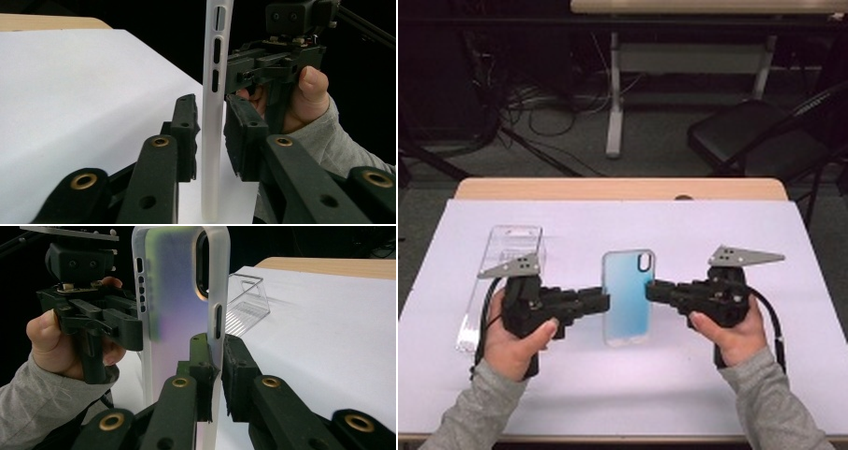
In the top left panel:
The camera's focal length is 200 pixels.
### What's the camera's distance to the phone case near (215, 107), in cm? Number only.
9.6

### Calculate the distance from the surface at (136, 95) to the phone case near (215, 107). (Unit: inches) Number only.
12.4

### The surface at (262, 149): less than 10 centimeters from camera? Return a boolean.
True

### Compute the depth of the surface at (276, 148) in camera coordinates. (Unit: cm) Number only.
7.0

